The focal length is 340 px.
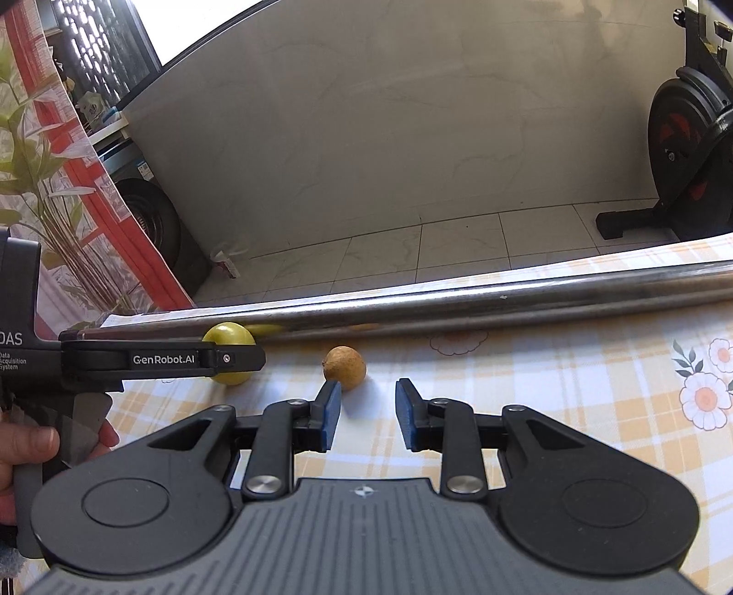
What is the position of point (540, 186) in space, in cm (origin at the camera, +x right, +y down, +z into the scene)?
(63.2, -41.3, 105.6)

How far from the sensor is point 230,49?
0.908m

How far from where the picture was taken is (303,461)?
0.606 feet

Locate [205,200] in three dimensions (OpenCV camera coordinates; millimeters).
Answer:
(-723, -468, 1398)

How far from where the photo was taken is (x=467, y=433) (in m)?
0.077

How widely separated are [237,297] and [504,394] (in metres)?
1.349

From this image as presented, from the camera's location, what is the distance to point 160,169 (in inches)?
51.66

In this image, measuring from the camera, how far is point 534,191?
107.3cm

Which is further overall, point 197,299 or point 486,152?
point 197,299

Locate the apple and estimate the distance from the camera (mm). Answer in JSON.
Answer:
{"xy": [228, 334], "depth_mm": 232}

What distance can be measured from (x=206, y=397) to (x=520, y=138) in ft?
3.758

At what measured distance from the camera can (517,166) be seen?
103.1cm

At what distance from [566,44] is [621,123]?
0.329 metres

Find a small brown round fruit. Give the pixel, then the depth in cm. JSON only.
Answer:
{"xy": [345, 369], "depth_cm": 20.4}

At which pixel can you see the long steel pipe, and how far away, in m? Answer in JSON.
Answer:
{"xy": [504, 307], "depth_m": 0.199}

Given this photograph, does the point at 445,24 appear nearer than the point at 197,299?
Yes

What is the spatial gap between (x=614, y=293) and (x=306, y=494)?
0.674 feet

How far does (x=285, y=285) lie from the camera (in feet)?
4.282

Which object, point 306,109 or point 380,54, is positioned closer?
point 380,54

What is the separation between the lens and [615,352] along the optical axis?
15.9cm
